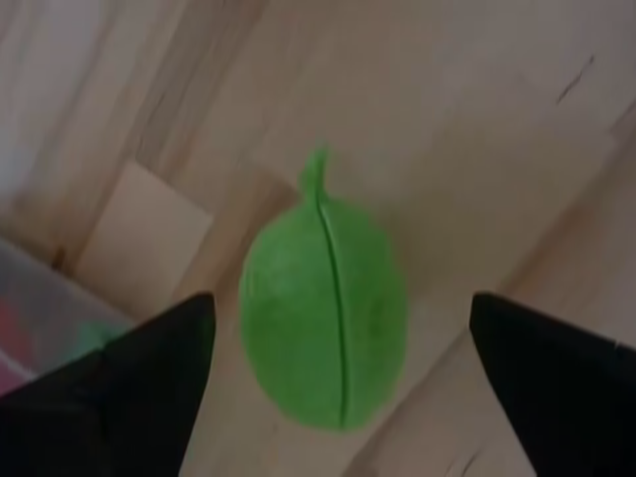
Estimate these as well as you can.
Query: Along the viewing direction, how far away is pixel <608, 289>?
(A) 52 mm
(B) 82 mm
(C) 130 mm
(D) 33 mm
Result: C
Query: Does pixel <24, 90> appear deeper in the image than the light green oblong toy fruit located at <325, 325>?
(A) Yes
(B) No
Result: A
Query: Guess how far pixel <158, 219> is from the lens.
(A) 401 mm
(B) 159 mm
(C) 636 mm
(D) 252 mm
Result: B
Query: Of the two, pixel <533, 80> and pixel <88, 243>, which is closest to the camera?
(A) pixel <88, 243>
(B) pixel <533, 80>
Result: B
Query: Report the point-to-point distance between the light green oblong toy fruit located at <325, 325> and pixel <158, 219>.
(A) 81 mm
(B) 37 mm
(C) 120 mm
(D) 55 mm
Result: A
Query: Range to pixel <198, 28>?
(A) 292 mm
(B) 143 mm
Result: B
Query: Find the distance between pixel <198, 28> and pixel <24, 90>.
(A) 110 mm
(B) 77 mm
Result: B
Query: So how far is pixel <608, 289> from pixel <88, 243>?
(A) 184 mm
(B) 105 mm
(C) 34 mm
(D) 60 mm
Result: A
